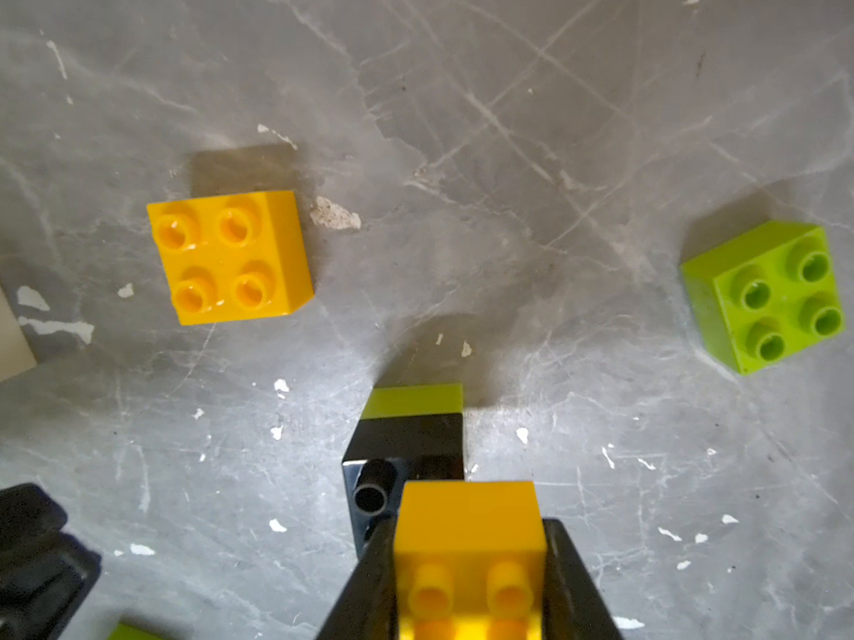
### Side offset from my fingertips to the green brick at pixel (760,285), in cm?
8.2 cm right

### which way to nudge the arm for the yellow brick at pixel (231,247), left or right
left

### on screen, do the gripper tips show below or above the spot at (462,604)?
above

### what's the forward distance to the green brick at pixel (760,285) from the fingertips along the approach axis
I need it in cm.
approx. 4.4 cm

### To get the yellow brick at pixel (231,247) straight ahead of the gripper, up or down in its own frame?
up

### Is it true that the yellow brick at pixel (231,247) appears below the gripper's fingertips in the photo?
no

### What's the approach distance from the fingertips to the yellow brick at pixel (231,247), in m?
approx. 0.042 m

